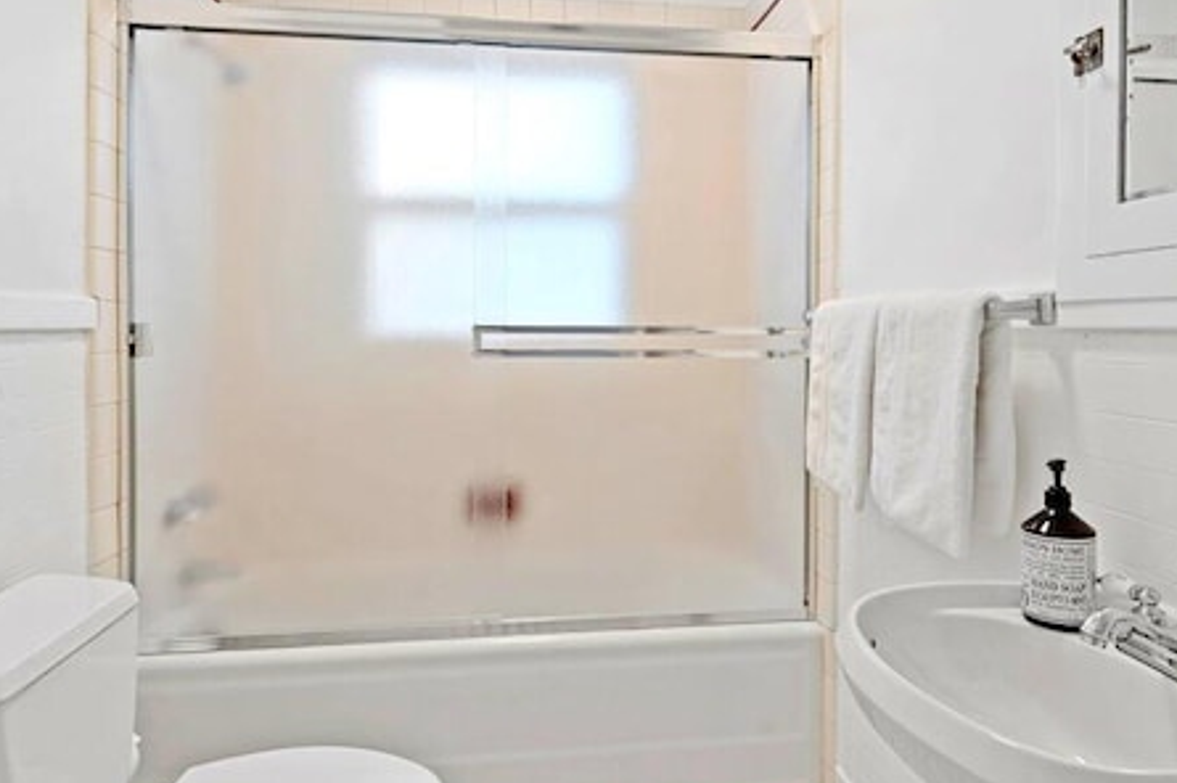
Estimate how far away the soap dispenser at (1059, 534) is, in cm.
116.0
